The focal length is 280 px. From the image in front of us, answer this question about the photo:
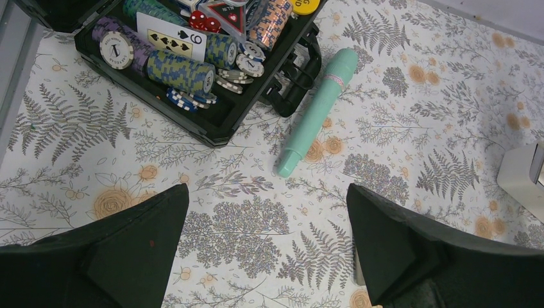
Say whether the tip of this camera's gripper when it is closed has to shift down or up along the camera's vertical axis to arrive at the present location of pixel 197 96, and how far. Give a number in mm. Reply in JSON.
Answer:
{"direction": "up", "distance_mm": 90}

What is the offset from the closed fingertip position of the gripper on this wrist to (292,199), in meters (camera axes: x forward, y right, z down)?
(0.252, 0.030, 0.043)

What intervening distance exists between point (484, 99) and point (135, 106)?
0.671 meters

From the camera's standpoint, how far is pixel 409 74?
0.528 meters

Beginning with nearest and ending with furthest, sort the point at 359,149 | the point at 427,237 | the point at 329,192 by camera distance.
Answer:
the point at 427,237 → the point at 329,192 → the point at 359,149

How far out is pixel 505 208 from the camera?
0.531 metres

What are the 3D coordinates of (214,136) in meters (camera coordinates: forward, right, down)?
(0.333, -0.071, -0.025)

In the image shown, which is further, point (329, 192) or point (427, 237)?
point (329, 192)

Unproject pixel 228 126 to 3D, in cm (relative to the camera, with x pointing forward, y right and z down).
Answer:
(34.0, -5.5, -3.8)

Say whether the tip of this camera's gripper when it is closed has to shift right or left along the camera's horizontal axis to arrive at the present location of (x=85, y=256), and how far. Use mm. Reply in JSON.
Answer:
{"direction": "left", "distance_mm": 44}

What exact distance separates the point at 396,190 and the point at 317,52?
26.1 centimetres

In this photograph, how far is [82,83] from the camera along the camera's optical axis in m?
0.348

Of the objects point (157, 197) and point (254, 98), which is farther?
point (254, 98)

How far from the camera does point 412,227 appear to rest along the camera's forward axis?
86mm

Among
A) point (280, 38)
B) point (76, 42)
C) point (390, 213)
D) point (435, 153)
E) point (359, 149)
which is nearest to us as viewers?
point (390, 213)

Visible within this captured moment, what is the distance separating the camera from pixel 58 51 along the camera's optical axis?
0.348 meters

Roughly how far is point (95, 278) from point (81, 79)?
36.6 cm

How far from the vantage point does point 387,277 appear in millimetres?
99

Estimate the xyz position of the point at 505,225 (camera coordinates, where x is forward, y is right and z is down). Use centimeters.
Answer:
(52.1, 44.3, 13.1)

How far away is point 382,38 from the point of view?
20.73 inches

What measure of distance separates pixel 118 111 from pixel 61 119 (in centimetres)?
6.3

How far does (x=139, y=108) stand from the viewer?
0.363 meters

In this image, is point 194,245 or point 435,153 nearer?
point 194,245

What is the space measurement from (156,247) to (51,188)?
0.971ft

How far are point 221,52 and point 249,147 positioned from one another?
13.3 centimetres

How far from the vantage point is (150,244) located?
10.2 centimetres

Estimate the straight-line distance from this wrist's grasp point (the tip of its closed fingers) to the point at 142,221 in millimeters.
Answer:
69
